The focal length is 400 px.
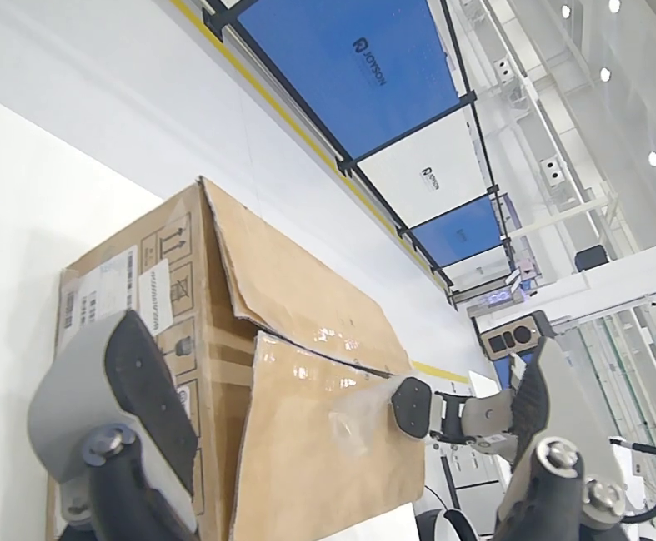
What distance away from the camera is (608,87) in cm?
624.7

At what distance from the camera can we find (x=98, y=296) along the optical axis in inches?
11.55

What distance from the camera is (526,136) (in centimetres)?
657.8

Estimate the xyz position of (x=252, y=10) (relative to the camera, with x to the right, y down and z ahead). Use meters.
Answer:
(-0.396, -1.365, 2.242)

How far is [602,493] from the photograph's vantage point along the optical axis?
7.2 centimetres

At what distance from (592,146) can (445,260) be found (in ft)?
12.223

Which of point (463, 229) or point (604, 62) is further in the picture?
point (604, 62)

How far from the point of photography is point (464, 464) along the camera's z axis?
8.896ft

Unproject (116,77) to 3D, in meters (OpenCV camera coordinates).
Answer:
(-0.726, -0.659, 1.439)

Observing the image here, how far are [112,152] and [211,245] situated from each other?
1.241 metres

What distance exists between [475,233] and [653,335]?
4387 mm

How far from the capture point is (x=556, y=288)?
20.111 ft

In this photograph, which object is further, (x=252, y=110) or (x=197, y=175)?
(x=252, y=110)

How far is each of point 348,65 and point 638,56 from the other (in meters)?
5.244

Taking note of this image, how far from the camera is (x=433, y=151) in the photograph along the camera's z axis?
3339 millimetres

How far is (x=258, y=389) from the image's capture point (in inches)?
9.24

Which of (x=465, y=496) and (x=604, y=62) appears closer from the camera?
(x=465, y=496)

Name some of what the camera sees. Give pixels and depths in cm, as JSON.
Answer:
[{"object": "box", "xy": [307, 417], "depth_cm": 27.1}]
